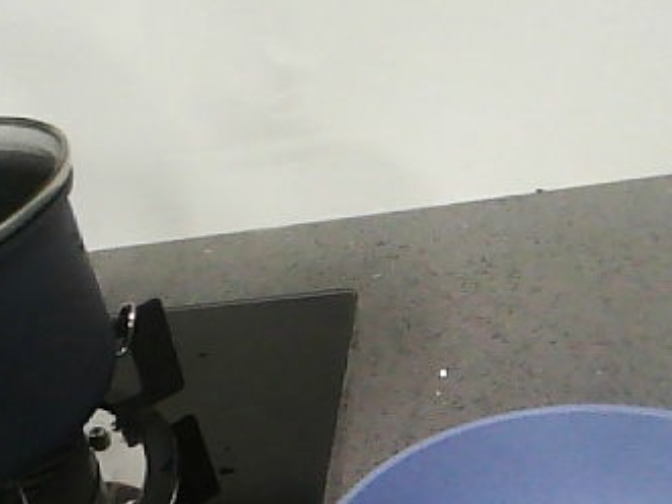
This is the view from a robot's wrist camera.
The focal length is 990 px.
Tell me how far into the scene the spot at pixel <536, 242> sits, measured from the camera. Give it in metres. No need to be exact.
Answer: 0.56 meters
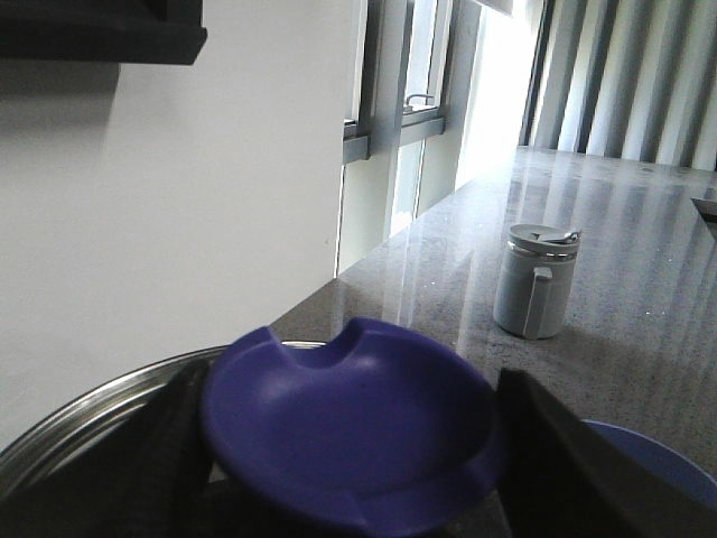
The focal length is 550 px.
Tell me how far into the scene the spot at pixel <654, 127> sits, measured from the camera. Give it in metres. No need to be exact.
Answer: 2.12 meters
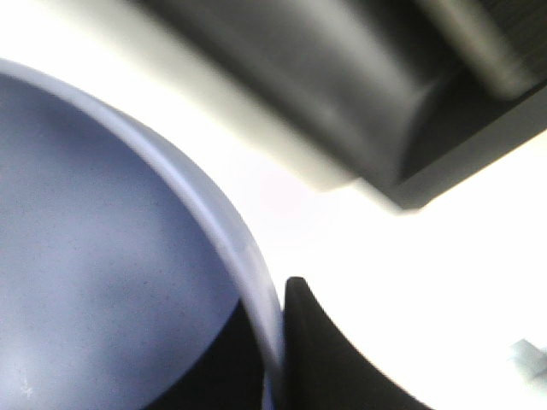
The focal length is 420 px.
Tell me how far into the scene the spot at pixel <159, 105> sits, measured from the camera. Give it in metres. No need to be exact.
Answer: 0.36 meters
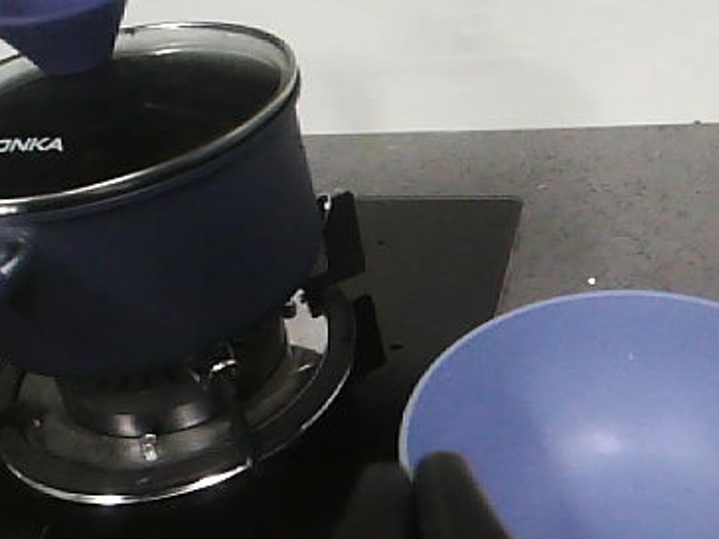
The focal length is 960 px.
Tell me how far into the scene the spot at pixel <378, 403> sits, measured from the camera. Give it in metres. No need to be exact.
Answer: 0.45 meters
